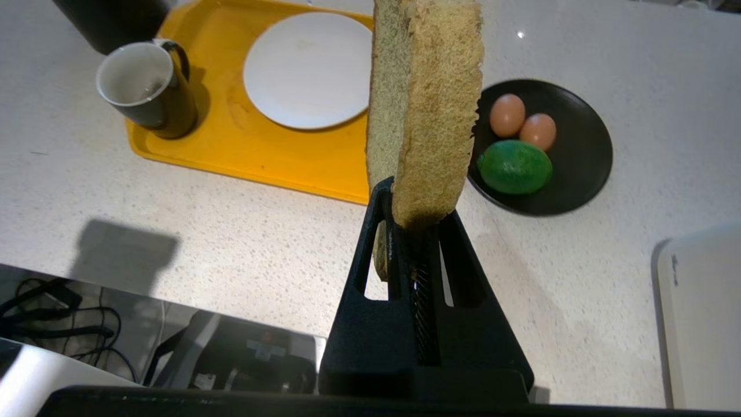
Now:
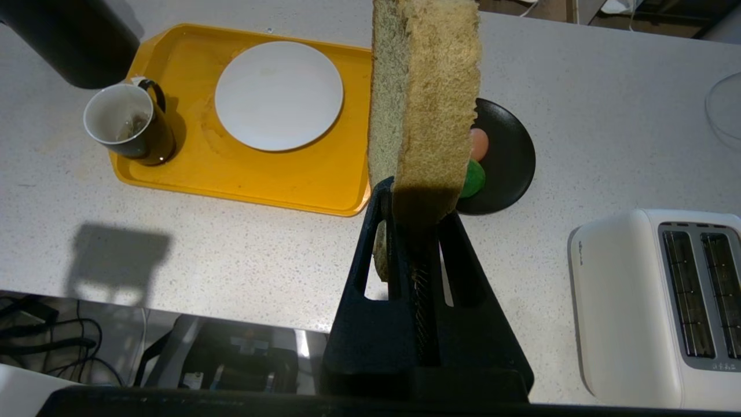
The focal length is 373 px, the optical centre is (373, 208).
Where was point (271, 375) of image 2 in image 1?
[285, 385]
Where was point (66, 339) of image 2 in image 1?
[86, 327]
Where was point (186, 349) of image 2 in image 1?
[200, 348]
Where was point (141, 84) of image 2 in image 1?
[164, 46]
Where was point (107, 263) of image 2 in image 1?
[110, 242]
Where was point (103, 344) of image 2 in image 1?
[121, 335]
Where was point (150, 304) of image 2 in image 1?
[152, 293]
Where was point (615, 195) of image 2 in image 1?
[713, 204]
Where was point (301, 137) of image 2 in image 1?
[333, 116]
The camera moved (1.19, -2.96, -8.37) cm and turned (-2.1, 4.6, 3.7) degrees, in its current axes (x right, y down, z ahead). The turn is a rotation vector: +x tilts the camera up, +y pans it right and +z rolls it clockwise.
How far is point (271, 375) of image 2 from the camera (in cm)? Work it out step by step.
Match in image 1: (285, 385)
Lens distortion: small
With the camera's turn undone = (285, 385) rotated by (2.1, -4.6, -3.7) degrees = (266, 378)
Parallax in x = 266 - 271 = -5 px, too small to triangulate
Depth: about 108.4 cm
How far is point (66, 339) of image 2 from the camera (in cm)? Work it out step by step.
Match in image 1: (86, 327)
Lens distortion: small
With the camera's turn undone = (86, 327) rotated by (2.1, -4.6, -3.7) degrees = (48, 340)
Parallax in x = 48 - 66 = -18 px
Pixels from centre = 48 - 373 = -325 px
Depth = (focal length * move right - pixels from centre * move ahead) / parallax = (373 * 1.19 - (-325) * (-8.37)) / (-18) = (443.87 - 2720.25) / (-18) = -2276.38 / (-18) = 126.5 cm
